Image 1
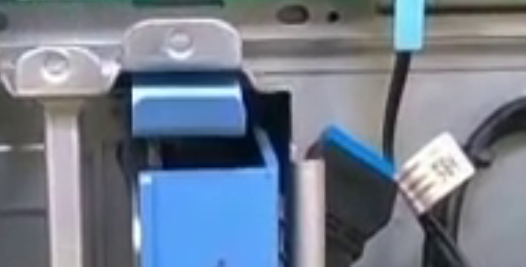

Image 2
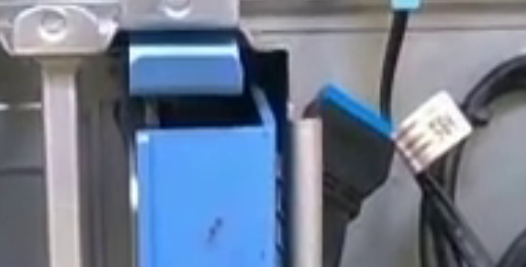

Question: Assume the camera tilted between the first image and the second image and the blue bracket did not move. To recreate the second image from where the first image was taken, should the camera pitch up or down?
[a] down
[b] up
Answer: [a]

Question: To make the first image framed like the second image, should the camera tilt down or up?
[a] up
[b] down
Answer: [b]

